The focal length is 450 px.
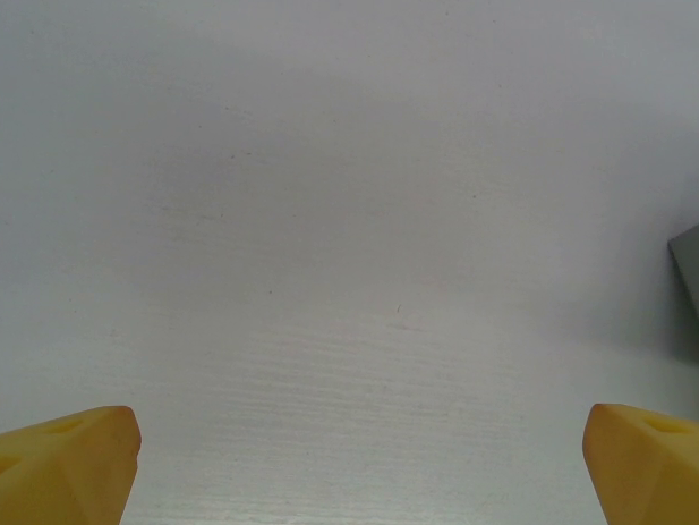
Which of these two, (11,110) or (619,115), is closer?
(11,110)

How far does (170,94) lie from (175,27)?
0.094ft

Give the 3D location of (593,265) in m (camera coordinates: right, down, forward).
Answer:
(0.128, 0.002, 0.234)

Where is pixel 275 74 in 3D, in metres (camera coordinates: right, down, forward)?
(-0.032, -0.081, 0.190)

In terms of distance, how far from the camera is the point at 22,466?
67 mm

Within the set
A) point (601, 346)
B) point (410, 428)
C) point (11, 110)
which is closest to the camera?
point (11, 110)

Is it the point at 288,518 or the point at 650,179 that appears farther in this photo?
the point at 650,179

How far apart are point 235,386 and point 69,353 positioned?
0.196 feet

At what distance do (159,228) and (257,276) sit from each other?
0.137ft

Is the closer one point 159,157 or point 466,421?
point 159,157

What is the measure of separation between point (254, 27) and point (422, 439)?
19.2 cm

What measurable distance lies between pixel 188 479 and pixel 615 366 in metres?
0.21

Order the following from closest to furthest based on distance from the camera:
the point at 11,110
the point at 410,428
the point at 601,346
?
1. the point at 11,110
2. the point at 410,428
3. the point at 601,346

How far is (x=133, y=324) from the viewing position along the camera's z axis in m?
0.16

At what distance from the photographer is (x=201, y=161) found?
0.580 ft

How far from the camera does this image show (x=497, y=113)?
22.4 cm

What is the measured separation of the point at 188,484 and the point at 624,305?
229mm

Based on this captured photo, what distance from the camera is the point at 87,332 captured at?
0.16 metres

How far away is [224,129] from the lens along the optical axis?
7.13 inches

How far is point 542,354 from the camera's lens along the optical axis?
0.22 m

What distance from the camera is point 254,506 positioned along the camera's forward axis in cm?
17.0

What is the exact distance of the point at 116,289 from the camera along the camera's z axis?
163 mm

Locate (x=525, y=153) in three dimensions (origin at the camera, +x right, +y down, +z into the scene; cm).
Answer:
(9.0, -5.5, 22.7)
